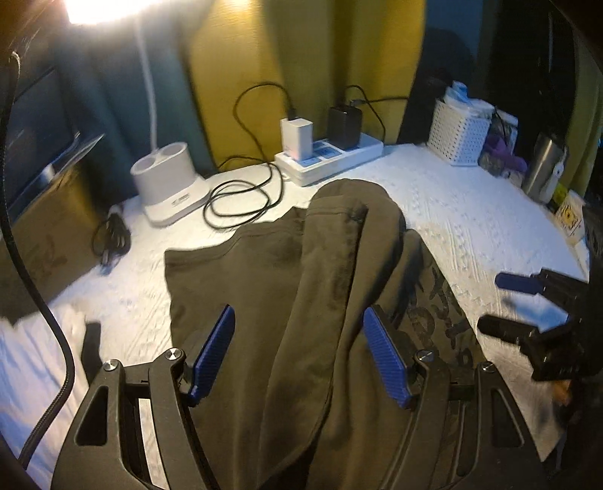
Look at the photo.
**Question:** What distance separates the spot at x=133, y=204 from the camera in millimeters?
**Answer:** 306 mm.

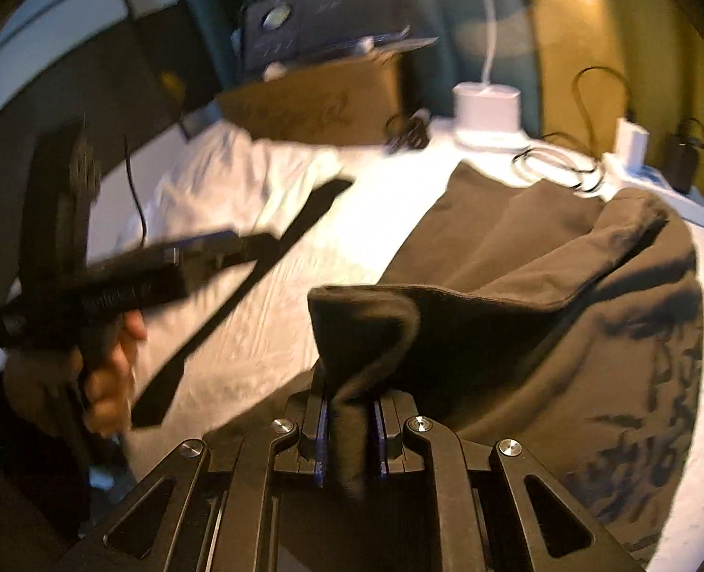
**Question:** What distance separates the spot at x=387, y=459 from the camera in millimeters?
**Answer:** 66 mm.

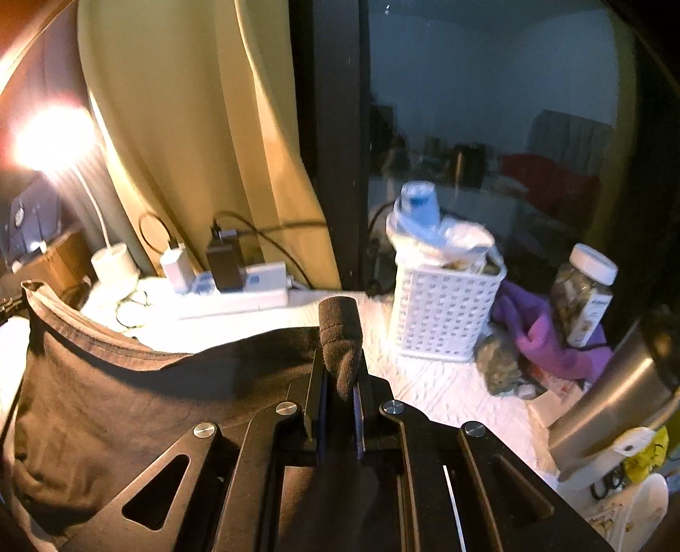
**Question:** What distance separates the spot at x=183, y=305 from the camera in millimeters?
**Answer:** 314 mm.

